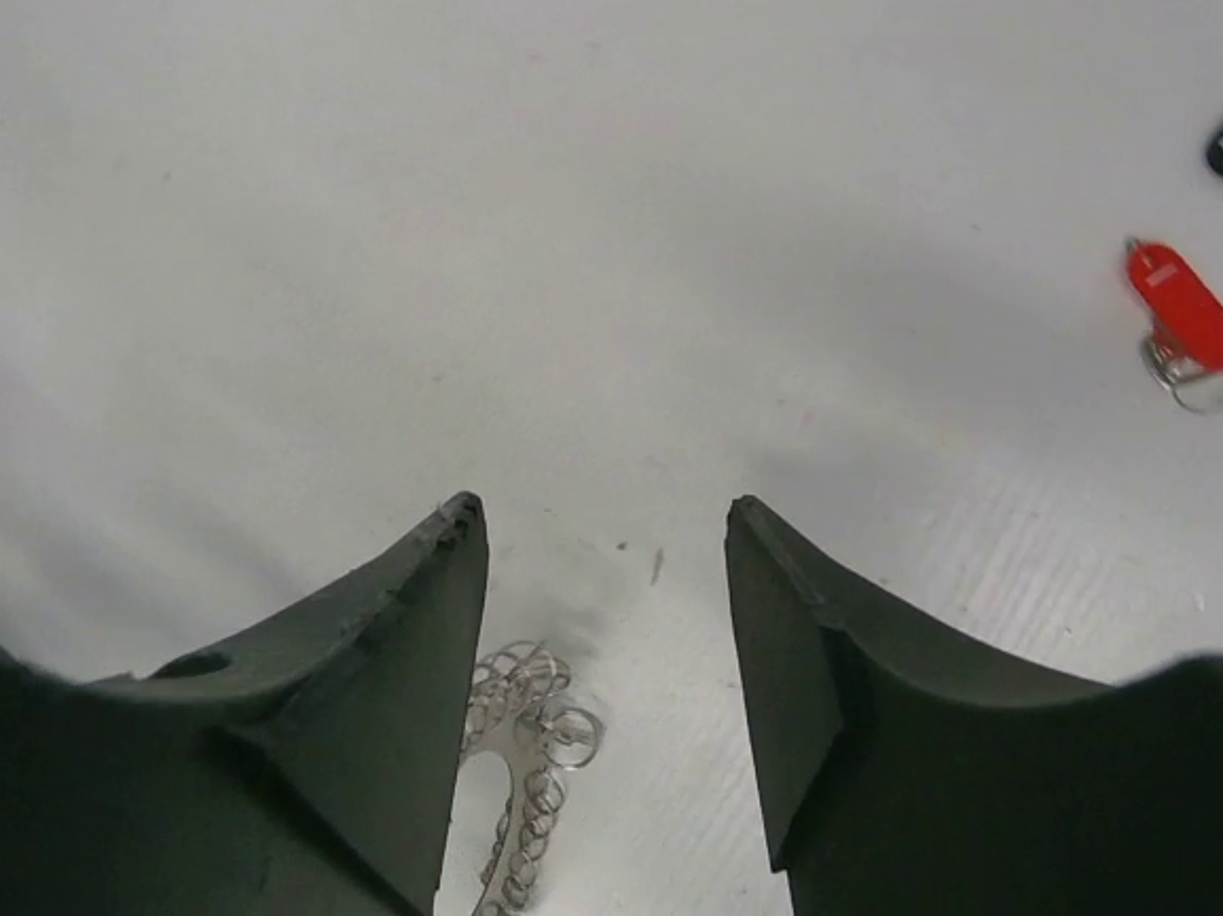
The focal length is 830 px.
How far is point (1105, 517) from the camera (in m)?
0.278
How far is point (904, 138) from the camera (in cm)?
30.4
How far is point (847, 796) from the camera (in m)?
0.075
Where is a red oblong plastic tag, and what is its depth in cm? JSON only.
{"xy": [1192, 318], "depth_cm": 26.7}
